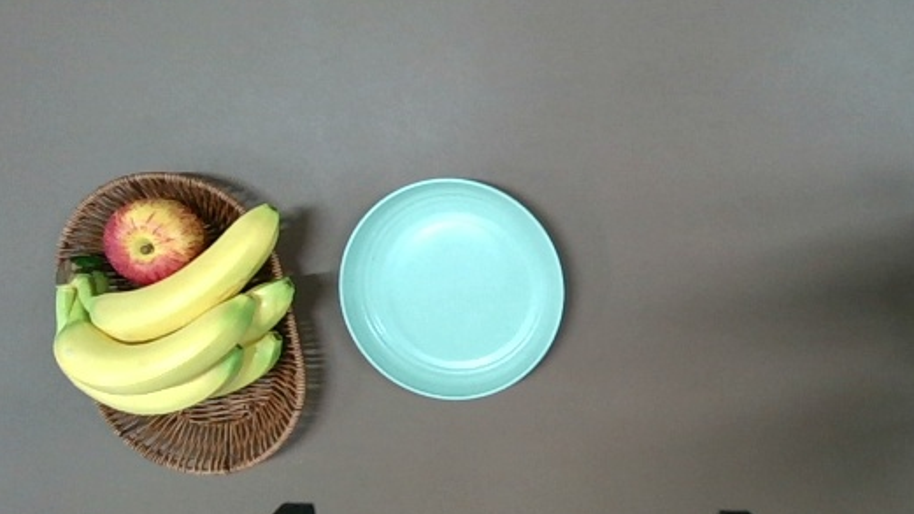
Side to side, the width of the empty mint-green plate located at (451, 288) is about 20 centimeters.
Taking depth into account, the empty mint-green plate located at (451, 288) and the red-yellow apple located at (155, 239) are 24 centimeters apart.
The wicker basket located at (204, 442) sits 64 centimeters from the camera.
